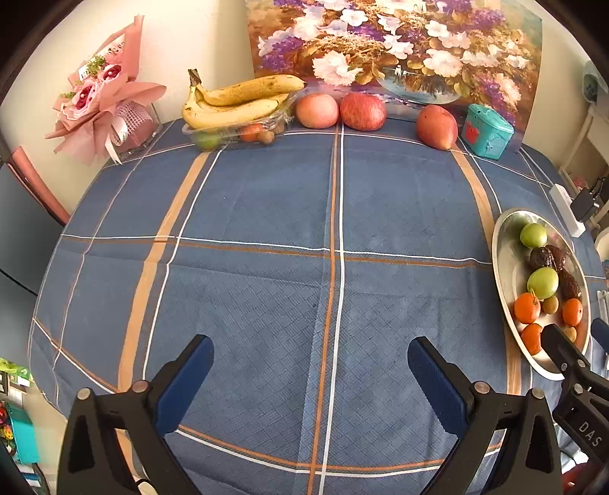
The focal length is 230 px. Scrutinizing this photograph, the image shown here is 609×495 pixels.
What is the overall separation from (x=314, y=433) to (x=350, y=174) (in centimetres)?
28.8

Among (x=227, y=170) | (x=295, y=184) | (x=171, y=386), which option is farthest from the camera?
(x=227, y=170)

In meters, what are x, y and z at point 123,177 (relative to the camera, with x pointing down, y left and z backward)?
(-0.189, 0.387, -0.350)

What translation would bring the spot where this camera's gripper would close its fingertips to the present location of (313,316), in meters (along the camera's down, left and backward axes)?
(0.009, -0.005, -0.074)

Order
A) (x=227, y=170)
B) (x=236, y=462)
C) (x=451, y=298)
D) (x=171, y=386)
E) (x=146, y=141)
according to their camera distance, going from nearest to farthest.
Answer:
(x=171, y=386), (x=236, y=462), (x=451, y=298), (x=227, y=170), (x=146, y=141)

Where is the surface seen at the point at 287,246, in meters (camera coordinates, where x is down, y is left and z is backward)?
(-0.021, 0.021, -0.239)

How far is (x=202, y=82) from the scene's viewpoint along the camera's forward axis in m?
0.36

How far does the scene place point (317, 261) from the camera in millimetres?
229

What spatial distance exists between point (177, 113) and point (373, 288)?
2.004 feet

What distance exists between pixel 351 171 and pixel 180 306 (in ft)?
0.85

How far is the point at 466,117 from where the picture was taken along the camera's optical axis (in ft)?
0.94

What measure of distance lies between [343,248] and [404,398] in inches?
6.13

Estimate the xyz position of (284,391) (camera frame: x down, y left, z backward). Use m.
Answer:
(0.104, 0.020, -0.175)

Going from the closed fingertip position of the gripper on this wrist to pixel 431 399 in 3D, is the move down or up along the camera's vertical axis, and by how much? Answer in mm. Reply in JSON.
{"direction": "down", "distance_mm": 21}

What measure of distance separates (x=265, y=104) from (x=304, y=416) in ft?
1.28

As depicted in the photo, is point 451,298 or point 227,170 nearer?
point 451,298

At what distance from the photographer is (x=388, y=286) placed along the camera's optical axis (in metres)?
0.21

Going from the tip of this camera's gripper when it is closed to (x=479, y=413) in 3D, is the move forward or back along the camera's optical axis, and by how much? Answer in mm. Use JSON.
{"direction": "back", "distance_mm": 82}

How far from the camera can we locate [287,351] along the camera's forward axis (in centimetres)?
19.2

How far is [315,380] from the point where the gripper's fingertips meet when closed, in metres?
0.08

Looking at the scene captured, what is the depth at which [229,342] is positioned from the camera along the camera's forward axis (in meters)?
0.20

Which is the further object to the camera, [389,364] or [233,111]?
[233,111]

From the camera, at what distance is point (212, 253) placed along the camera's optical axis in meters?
0.24

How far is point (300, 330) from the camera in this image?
7.86 inches

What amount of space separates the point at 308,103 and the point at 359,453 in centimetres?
44.3

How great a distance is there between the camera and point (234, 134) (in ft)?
1.01

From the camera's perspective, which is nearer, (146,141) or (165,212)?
(165,212)
